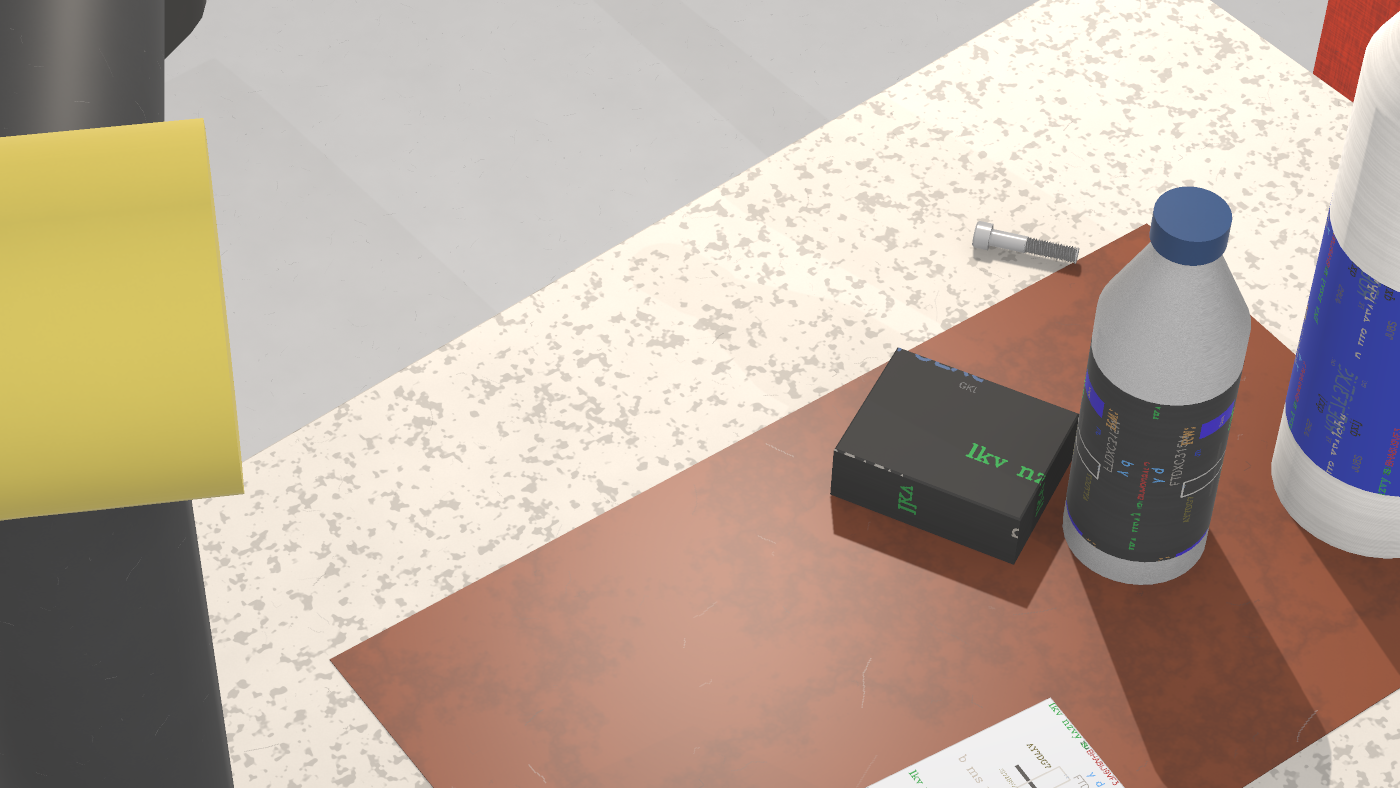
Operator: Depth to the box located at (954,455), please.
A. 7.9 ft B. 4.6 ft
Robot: B
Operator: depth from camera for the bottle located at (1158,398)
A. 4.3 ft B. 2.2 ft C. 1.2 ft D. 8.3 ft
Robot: A
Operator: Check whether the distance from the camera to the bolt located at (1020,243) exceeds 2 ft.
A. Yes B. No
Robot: A
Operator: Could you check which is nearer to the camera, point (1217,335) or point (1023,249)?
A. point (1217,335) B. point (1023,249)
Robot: A
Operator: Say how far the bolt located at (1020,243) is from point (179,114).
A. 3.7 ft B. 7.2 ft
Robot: A
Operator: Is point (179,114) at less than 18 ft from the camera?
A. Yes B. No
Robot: A
